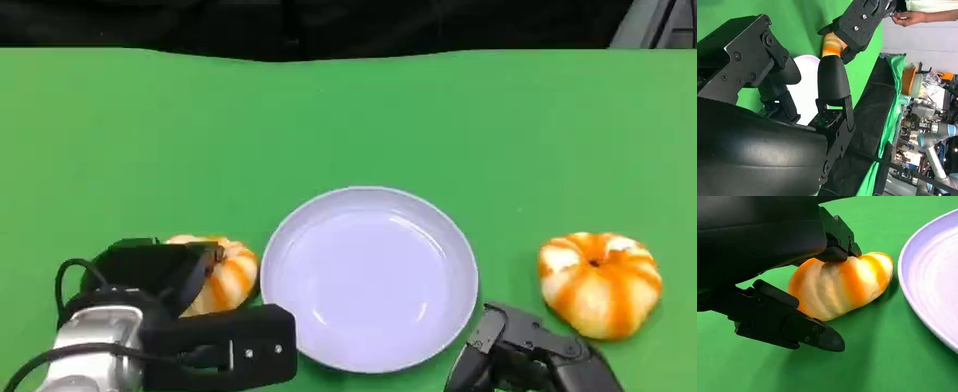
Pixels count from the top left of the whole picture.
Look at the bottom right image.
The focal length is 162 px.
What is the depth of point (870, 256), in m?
0.149
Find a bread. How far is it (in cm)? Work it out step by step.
Position in the image: (839, 288)
Edge pixels: (839, 262), (844, 314)
Size in pixels = sqrt((844 - 839)^2 + (314 - 262)^2) = 52 px
True size: about 4.6 cm
Distance = focal length * true size / size in pixels = 162 * 4.6 / 52 = 14.3 cm
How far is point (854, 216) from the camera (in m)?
0.324
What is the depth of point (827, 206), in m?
0.442
